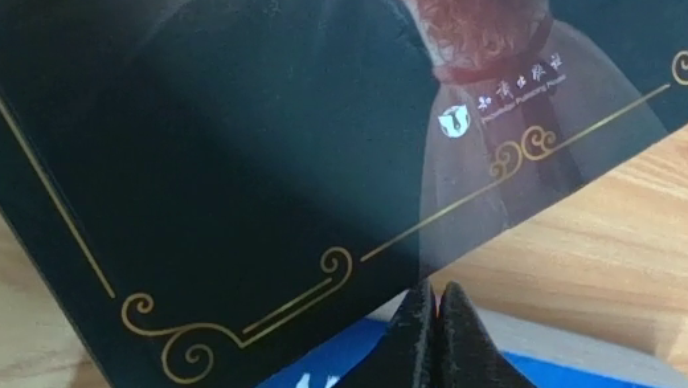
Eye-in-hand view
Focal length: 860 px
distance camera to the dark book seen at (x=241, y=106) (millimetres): 127
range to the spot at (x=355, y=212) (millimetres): 138
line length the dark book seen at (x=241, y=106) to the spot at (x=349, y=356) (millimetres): 48
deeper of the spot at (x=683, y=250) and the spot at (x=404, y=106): spot at (x=683, y=250)
